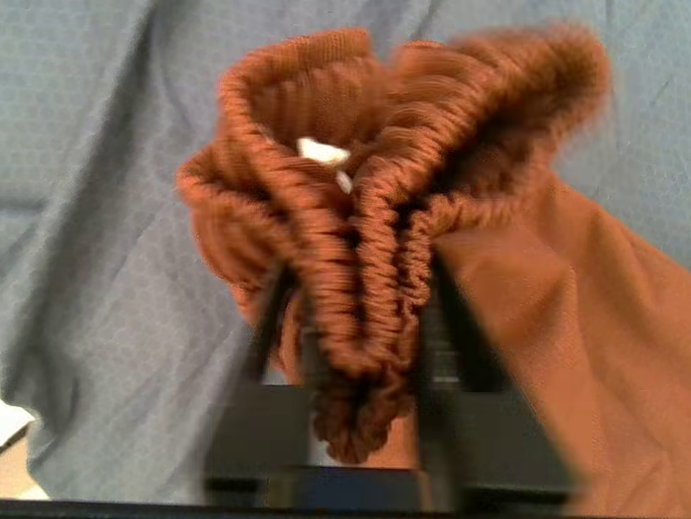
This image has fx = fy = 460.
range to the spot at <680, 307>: 0.238 m
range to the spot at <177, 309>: 0.197 m
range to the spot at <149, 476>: 0.195 m
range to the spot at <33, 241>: 0.178 m
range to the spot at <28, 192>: 0.182 m
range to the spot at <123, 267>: 0.193 m
